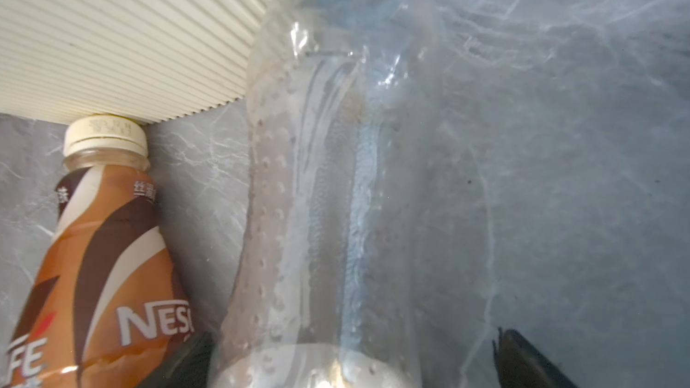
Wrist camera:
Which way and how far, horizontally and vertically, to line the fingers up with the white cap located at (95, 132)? 11.7 cm left; 3.7 cm up.
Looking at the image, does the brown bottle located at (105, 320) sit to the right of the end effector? No.
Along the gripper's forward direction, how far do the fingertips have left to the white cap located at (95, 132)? Approx. 7.5 cm.
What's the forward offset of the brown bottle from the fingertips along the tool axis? Approx. 1.3 cm.
